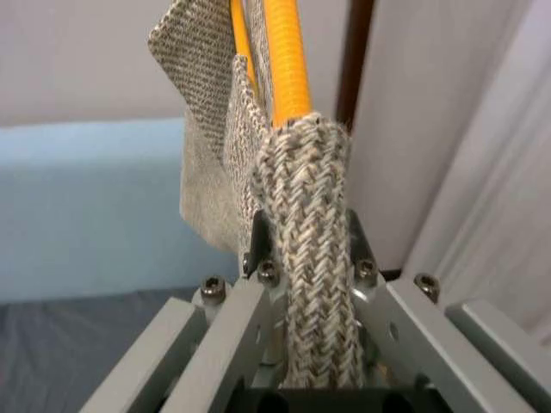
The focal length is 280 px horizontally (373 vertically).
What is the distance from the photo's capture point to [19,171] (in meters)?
0.636

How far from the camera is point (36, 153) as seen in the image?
2.113ft

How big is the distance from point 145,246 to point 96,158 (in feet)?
0.674

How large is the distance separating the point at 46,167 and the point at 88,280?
285 mm

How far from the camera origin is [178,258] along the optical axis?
781 millimetres

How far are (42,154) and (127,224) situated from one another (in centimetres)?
22.0

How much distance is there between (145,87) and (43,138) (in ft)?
0.876

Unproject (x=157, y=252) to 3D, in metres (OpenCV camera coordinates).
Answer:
(-0.318, 0.091, 0.767)

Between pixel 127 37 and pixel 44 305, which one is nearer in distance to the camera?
pixel 127 37

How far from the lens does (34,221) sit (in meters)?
0.683

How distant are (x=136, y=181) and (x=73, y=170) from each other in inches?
5.70

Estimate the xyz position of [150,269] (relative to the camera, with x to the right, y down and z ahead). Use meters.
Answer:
(-0.352, 0.132, 0.801)

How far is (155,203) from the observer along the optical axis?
0.685m

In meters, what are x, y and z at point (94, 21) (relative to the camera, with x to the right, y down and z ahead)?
(-0.379, -0.298, 0.587)

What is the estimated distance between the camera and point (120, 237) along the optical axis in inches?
28.91

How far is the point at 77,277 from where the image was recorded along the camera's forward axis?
31.61 inches

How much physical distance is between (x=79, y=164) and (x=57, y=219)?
13.5 cm

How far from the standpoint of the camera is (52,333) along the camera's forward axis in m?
0.824

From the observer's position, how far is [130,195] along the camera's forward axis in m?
0.671
